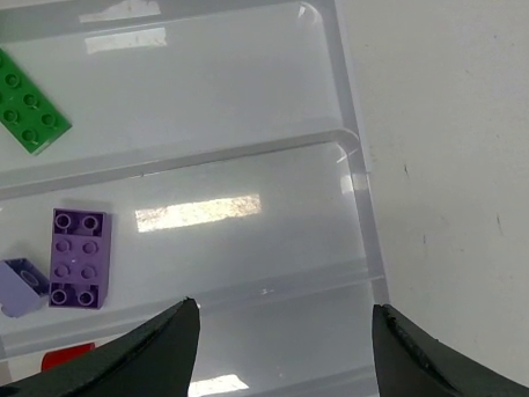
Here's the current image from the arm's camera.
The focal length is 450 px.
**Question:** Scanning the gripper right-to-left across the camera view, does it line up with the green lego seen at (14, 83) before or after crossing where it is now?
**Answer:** after

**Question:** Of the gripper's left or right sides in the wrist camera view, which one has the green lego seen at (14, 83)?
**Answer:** left

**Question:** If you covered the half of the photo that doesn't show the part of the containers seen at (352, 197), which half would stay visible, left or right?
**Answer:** right

